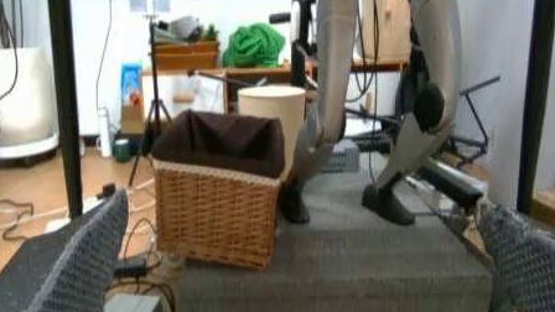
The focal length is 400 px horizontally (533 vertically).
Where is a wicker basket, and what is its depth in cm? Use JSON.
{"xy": [216, 214], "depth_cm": 98.7}
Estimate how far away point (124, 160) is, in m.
2.340
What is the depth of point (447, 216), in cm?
135.8
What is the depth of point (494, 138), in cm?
163.8
